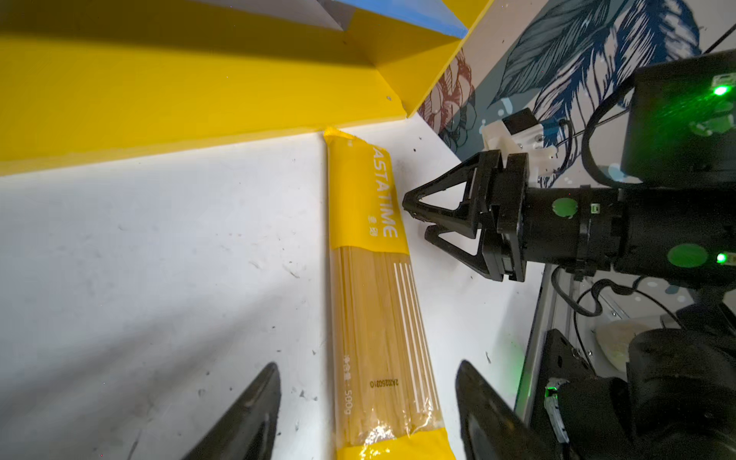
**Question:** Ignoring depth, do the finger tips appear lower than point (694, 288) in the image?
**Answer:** yes

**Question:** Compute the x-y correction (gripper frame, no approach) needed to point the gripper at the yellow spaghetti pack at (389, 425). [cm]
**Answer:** 1.7 cm to the right and 10.3 cm down

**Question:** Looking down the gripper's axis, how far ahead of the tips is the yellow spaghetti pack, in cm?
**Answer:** 3.7 cm

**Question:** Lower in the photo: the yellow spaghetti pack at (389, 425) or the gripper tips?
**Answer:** the yellow spaghetti pack at (389, 425)

